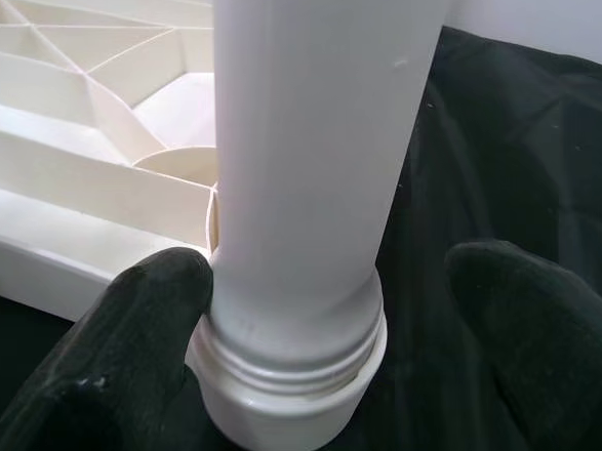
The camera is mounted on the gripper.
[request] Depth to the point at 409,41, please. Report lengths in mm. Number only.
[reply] 60
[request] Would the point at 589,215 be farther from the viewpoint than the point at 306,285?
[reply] Yes
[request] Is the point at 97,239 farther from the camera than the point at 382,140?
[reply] Yes
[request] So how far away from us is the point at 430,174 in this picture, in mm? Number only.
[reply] 254
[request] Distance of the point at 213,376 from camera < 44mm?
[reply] No
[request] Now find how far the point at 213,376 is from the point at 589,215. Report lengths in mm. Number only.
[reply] 233
